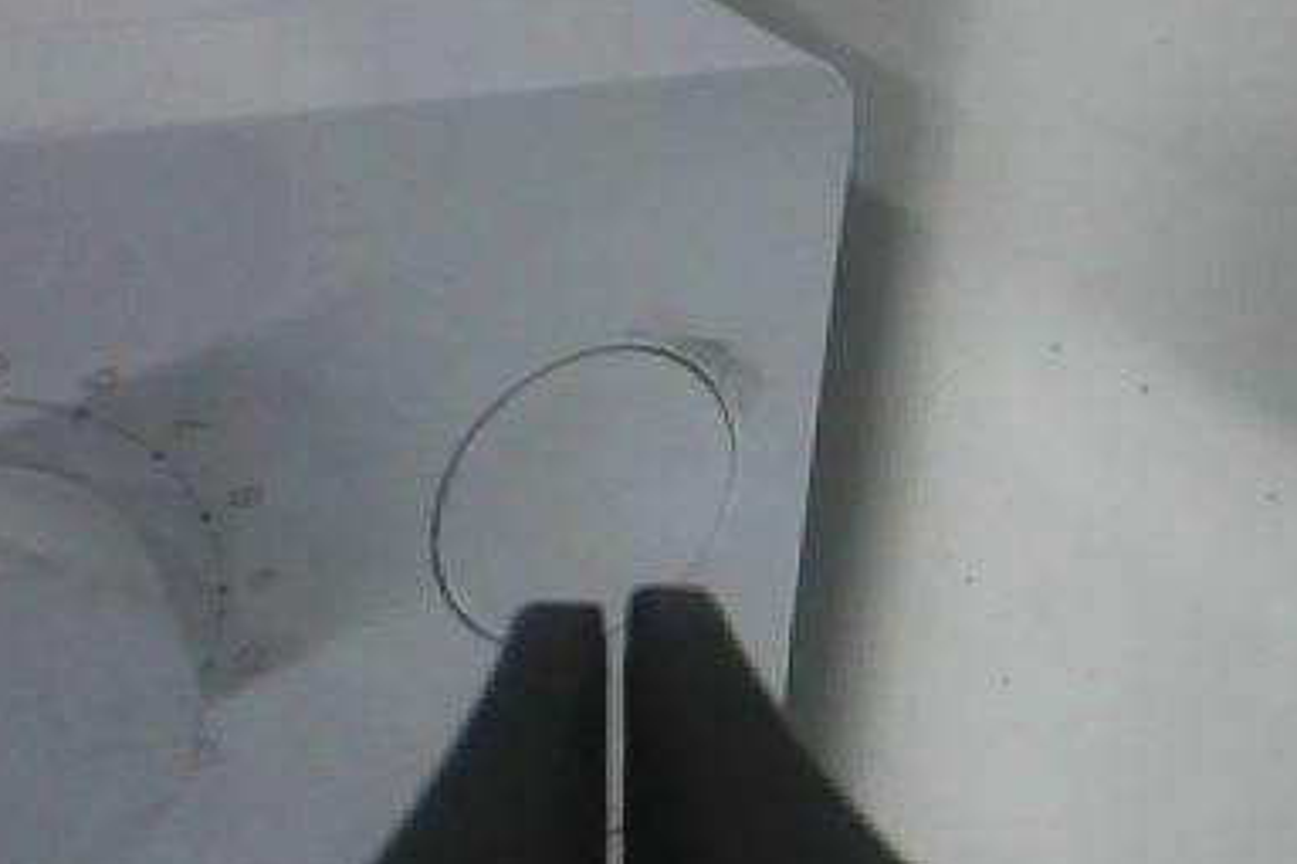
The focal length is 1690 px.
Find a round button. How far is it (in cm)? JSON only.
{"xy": [587, 482], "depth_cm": 16.8}
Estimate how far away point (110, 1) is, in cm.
16.8
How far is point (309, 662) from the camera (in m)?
0.162
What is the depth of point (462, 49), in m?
0.165
